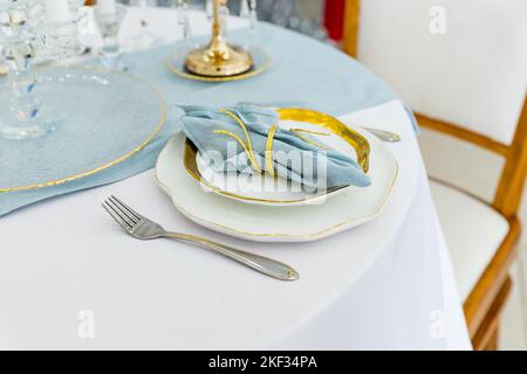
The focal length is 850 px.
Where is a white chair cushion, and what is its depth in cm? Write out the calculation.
Pixel: (469, 234)
Opposite edges: (457, 189), (474, 285)
Size in the image = √((474 − 457)² + (285 − 189)²) = 97 px
Real size ≈ 15.8 cm
Distance = focal length × real size ÷ size in the image = 850 × 15.8 ÷ 97 = 138.5 cm
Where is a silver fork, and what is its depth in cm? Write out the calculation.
Pixel: (157, 230)
Opposite edges: (103, 207), (298, 277)
Size in the image = √((298 − 103)² + (277 − 207)²) = 207 px
Real size ≈ 21.5 cm
Distance = focal length × real size ÷ size in the image = 850 × 21.5 ÷ 207 = 88.3 cm
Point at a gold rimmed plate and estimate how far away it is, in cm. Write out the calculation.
Pixel: (281, 186)
Opposite edges: (202, 186), (368, 142)
Size in the image = √((368 − 202)² + (186 − 142)²) = 172 px
Real size ≈ 18.8 cm
Distance = focal length × real size ÷ size in the image = 850 × 18.8 ÷ 172 = 92.9 cm
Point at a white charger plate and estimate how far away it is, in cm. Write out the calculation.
Pixel: (278, 217)
Opposite edges: (163, 189), (385, 201)
Size in the image = √((385 − 163)² + (201 − 189)²) = 222 px
Real size ≈ 23.2 cm
Distance = focal length × real size ÷ size in the image = 850 × 23.2 ÷ 222 = 88.8 cm
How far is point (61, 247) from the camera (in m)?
0.87
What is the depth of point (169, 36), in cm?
138.2
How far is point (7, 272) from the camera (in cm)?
84.0
